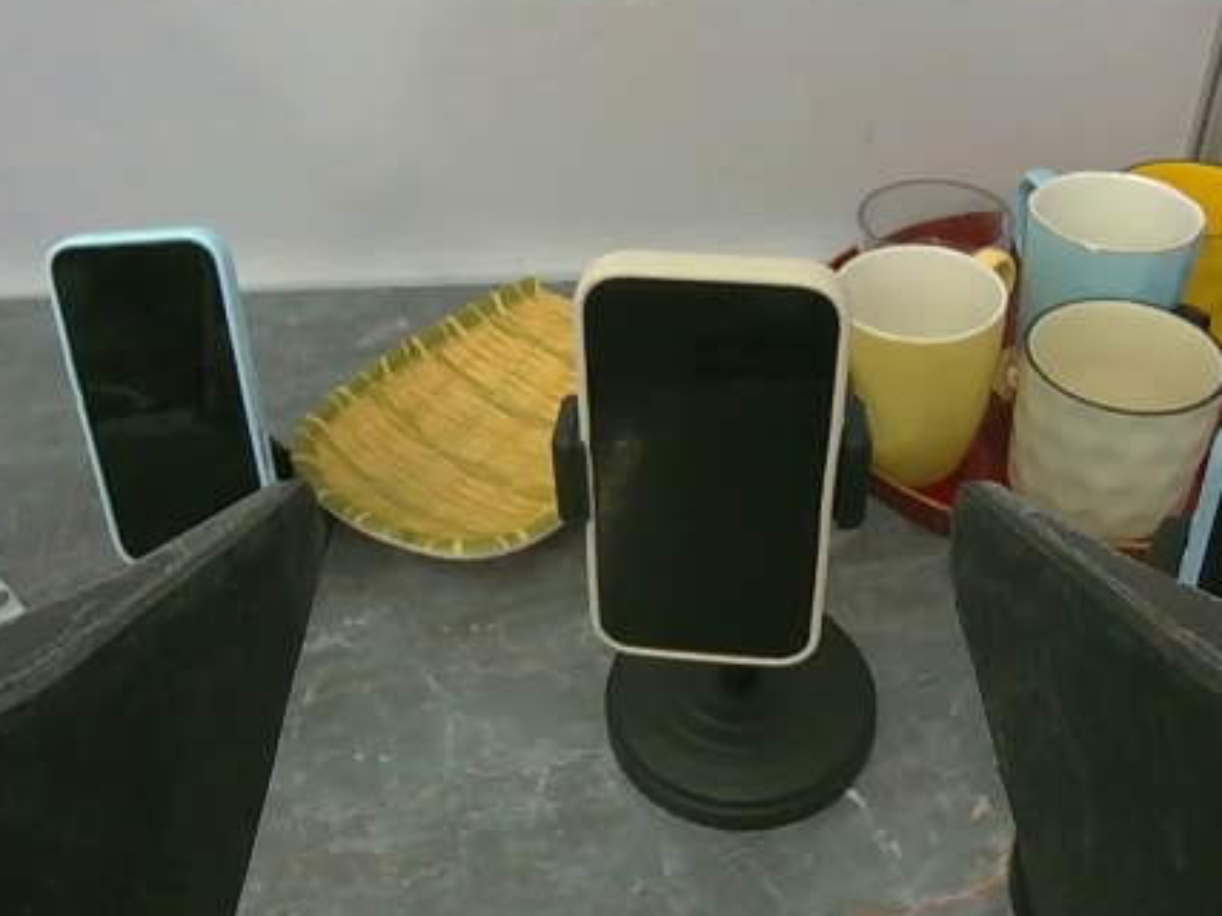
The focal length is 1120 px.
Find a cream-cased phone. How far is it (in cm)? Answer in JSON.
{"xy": [708, 456], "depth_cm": 32.6}
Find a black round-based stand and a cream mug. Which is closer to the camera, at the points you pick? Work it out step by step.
Black round-based stand: pixel (736, 731), depth ≈ 44.3 cm
Cream mug: pixel (922, 353), depth ≈ 49.8 cm
Depths: 44.3 < 49.8
Answer: black round-based stand
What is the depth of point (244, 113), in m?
0.724
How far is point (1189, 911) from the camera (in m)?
0.086
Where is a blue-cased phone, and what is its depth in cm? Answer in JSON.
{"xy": [158, 387], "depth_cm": 46.2}
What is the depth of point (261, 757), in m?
0.129
